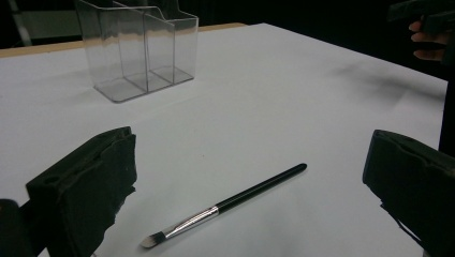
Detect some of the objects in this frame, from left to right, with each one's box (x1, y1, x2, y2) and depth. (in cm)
1. clear plastic organizer: [75, 0, 199, 103], 25.4 cm
2. black makeup brush: [141, 164, 307, 248], 14.3 cm

